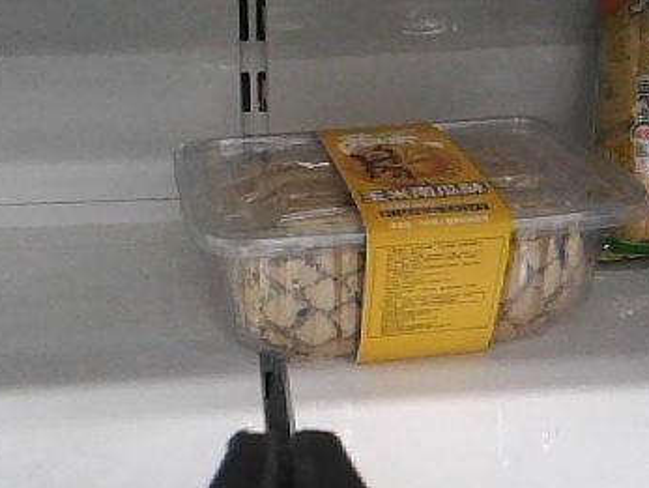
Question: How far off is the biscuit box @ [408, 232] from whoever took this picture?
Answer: 44.7 cm

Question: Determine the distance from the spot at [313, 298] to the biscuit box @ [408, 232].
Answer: 6.0 cm

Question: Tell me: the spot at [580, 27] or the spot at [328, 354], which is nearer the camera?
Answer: The spot at [328, 354]

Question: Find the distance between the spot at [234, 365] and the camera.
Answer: 49.8 cm

